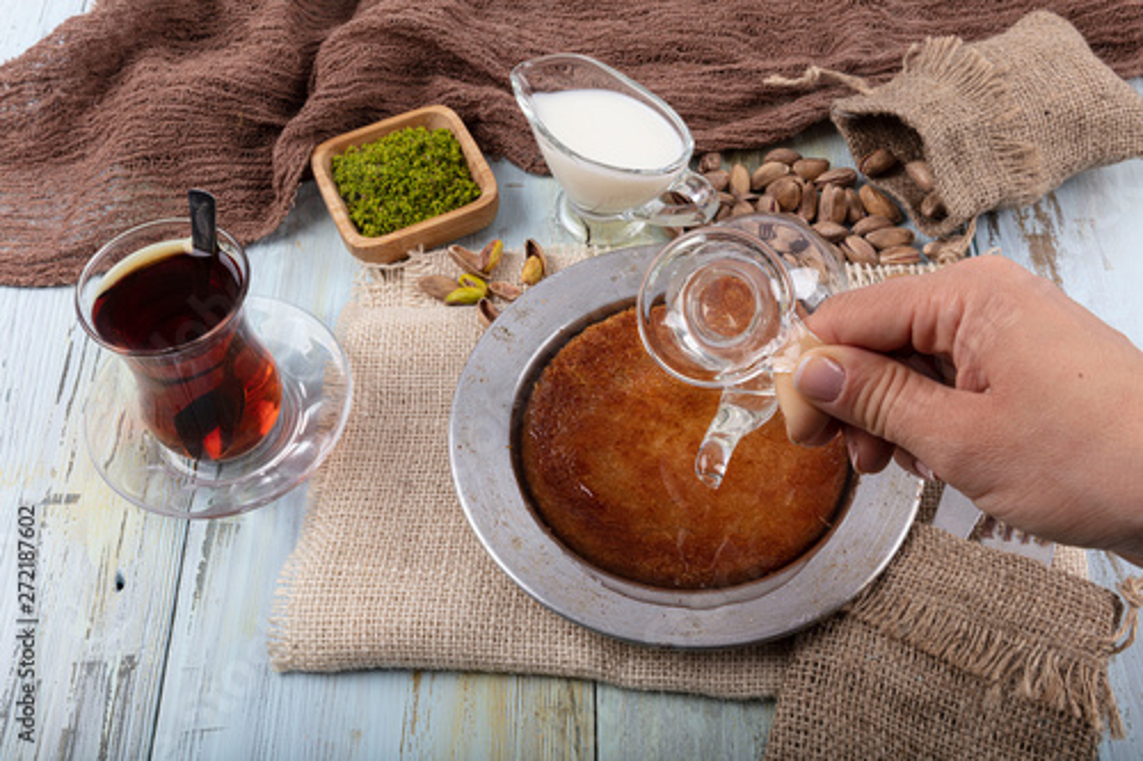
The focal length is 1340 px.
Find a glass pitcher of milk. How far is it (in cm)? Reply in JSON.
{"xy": [611, 149], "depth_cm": 59.4}
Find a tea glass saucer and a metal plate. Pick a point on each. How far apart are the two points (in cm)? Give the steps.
Tea glass saucer: pixel (241, 474), depth: about 53.1 cm
Metal plate: pixel (577, 577), depth: about 49.3 cm
Gap across the image: about 13.8 cm
Depth gap = 53.1 - 49.3 = 3.8 cm
Distance = sqrt(gap across the image^2 + depth gap^2) = sqrt(13.8^2 + 3.8^2) = 14.3 cm
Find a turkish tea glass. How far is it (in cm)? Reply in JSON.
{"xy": [184, 339], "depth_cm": 49.8}
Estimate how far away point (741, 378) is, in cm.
50.0
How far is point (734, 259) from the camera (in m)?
0.510
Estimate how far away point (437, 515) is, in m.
0.537
